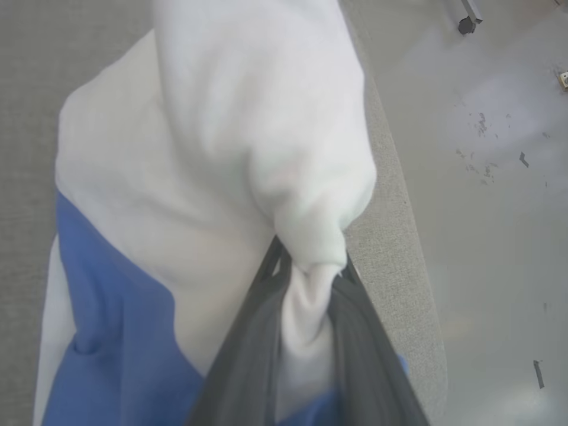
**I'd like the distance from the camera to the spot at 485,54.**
About 114.5 centimeters.

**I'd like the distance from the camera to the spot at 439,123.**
About 86.5 centimeters.

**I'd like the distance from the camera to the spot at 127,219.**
About 12.0 centimeters.

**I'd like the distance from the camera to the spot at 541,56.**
About 132.4 centimeters.

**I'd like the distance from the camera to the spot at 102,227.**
About 12.5 centimeters.

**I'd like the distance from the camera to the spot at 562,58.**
About 140.4 centimeters.

